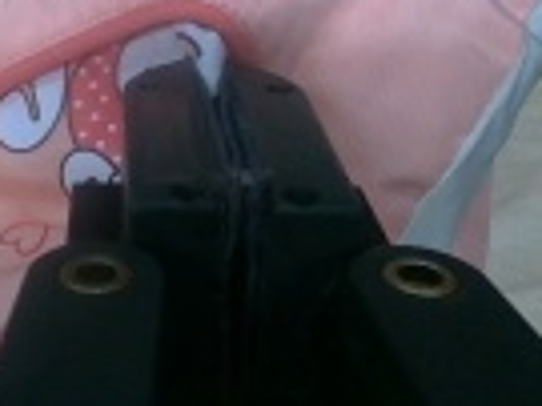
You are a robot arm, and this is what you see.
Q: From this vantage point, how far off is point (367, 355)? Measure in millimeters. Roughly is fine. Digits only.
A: 73
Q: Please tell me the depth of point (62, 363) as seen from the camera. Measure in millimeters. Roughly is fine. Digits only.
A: 63
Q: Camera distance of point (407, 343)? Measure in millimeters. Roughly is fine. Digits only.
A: 69
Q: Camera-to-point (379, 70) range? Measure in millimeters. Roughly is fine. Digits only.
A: 130
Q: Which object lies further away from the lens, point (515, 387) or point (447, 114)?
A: point (447, 114)
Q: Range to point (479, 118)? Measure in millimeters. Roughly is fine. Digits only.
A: 130
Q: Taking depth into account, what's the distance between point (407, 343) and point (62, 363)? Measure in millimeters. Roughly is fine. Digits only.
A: 26
